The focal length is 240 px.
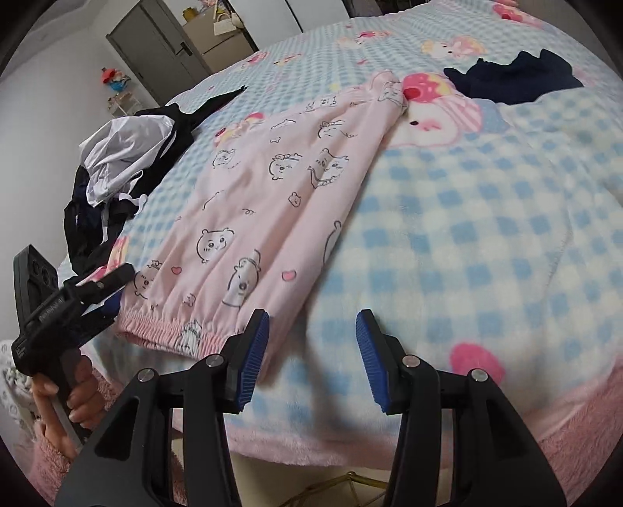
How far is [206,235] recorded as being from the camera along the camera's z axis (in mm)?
206

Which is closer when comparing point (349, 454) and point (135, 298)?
point (349, 454)

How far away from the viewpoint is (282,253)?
0.16m

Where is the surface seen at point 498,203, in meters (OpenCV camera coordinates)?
(0.123, -0.034, 0.118)

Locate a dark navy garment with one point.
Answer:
(514, 77)

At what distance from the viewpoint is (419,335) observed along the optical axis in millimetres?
109

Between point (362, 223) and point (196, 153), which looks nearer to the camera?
point (362, 223)

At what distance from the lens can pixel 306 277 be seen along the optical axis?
147mm

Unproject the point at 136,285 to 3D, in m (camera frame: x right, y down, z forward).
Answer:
(-0.160, 0.028, 0.180)

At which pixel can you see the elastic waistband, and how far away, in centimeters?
(171,327), 15.9 centimeters

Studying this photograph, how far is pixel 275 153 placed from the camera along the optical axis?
0.24 meters

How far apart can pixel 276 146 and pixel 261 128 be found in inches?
3.17

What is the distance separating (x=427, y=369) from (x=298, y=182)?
164mm

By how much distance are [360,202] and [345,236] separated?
0.03m

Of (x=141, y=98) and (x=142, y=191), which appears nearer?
(x=142, y=191)

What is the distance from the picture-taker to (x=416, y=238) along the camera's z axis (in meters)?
0.13

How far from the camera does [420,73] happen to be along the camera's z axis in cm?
25.6

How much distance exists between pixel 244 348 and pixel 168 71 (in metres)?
3.20

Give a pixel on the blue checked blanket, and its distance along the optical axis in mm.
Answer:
[467,218], 124 mm

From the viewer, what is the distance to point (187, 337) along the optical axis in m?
0.15
